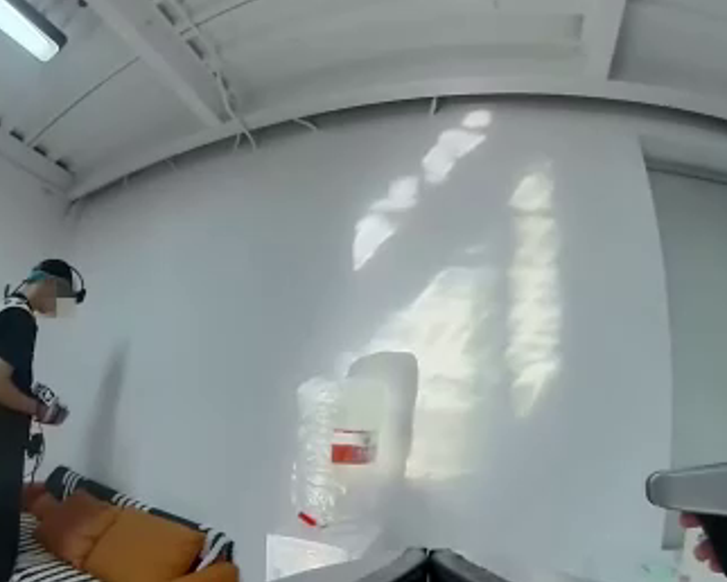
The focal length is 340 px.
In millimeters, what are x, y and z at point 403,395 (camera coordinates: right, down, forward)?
(138, 377, 1190)

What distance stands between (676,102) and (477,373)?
1614mm

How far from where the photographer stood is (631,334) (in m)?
0.991

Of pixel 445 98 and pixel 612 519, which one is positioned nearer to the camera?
pixel 612 519

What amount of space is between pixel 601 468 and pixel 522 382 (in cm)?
40.9

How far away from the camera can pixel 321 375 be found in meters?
1.345

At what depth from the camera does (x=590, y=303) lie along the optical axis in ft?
3.574

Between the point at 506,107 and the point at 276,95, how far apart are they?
1.239 meters

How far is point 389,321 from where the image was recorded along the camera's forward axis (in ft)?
4.374

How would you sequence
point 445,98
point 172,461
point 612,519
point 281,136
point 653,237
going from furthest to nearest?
1. point 281,136
2. point 445,98
3. point 172,461
4. point 653,237
5. point 612,519

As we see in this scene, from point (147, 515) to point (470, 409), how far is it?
5.152 ft

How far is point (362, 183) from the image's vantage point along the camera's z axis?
65.85 inches

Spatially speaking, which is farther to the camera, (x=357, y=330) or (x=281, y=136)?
(x=281, y=136)

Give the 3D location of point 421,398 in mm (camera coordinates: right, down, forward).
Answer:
(202, 380, 1166)

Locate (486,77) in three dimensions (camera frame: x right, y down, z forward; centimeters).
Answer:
(52.3, -101.9, 147.7)

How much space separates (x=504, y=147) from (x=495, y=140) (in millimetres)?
61

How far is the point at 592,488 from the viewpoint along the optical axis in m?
0.831

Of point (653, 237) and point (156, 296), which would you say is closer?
point (653, 237)

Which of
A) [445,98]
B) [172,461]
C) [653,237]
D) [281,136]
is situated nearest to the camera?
[653,237]

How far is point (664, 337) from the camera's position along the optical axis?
0.942 meters

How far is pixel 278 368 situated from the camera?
1431 millimetres

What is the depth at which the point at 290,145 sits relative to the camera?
199.4 centimetres

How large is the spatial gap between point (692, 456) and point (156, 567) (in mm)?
2096
